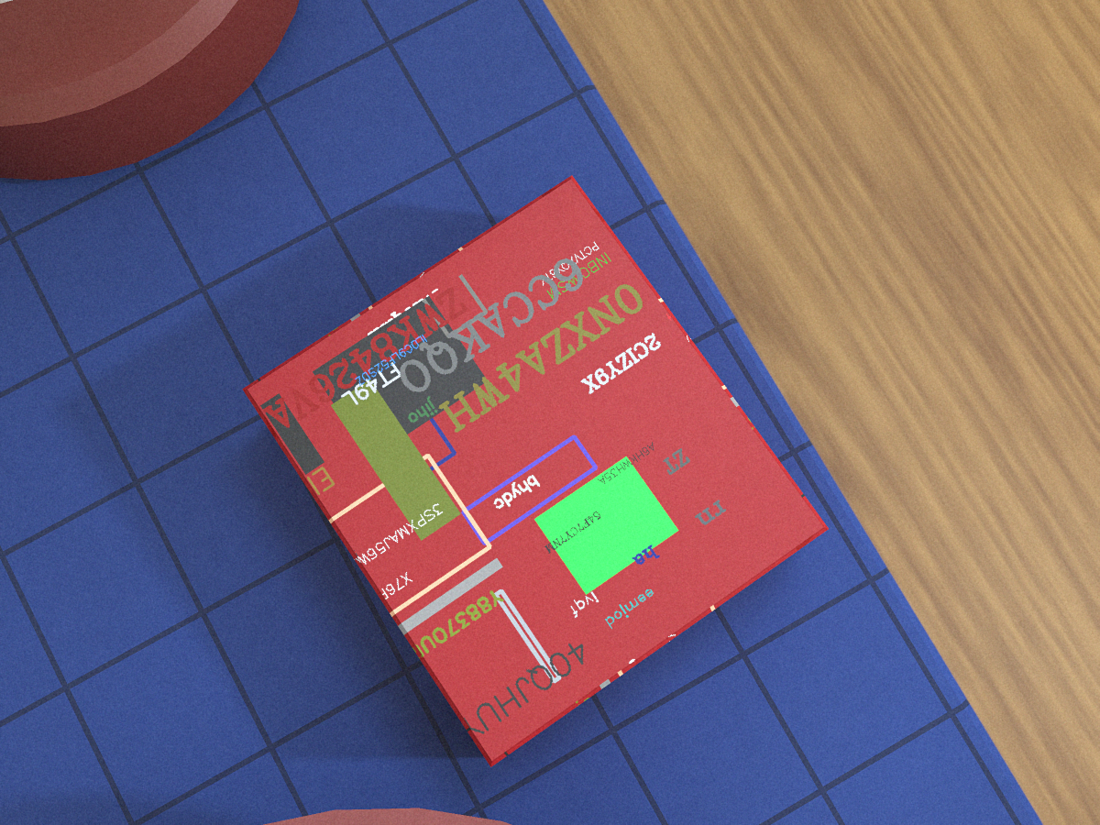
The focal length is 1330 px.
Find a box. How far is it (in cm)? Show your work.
Pixel: (533, 467)
Edges: (415, 277), (659, 647)
Apparent size = sqrt((659 - 415)^2 + (647 - 277)^2) = 443 px
True size: about 8.0 cm
Distance = focal length * true size / apparent size = 1330 * 8.0 / 443 = 24.0 cm
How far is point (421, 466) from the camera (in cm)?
23.9
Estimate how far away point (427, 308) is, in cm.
24.5
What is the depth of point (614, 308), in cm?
24.5
